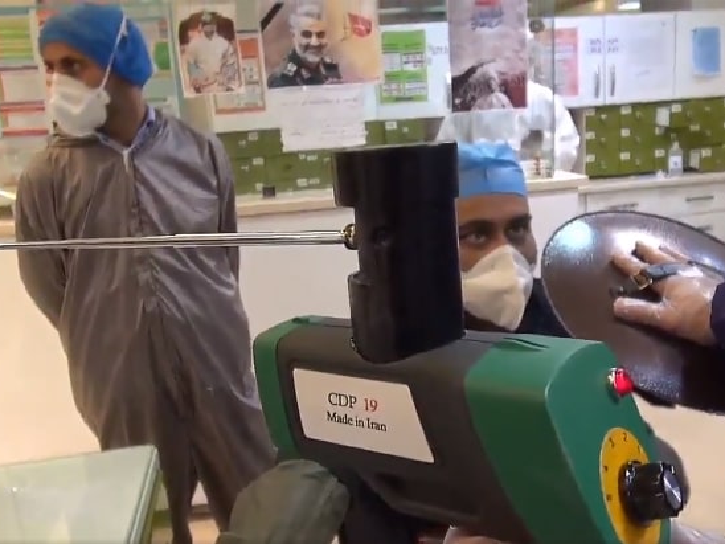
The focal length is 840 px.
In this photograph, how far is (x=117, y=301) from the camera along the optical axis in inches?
65.1

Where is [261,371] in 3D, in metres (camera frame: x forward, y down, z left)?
(0.53, 0.06, 0.06)

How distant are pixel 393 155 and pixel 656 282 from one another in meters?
0.36

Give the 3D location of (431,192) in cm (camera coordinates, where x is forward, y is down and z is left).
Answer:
(45, -4, -4)

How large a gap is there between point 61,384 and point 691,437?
76.3 inches

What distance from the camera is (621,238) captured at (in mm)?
790

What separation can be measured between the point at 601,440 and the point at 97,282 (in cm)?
139

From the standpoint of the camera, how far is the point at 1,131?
7.33ft

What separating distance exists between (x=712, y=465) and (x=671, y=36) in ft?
7.14

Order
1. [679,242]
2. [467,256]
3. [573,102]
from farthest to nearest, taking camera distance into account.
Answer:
1. [573,102]
2. [467,256]
3. [679,242]

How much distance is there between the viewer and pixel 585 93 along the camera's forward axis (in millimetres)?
3778

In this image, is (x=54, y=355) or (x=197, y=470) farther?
(x=54, y=355)

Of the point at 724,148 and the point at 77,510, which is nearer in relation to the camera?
the point at 77,510

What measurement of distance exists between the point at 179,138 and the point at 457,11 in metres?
0.99

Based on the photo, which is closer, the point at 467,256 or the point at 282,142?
the point at 467,256

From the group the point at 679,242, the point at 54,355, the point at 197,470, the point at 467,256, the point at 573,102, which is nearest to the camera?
the point at 679,242

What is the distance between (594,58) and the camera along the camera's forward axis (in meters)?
3.76

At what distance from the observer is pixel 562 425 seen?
41 cm

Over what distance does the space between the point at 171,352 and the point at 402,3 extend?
1.24 metres

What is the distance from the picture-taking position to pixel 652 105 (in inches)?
153

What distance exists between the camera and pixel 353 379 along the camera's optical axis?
48 cm

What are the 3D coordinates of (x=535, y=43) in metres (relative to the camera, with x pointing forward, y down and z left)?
(2.42, -0.67, -0.50)

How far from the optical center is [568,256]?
763 millimetres
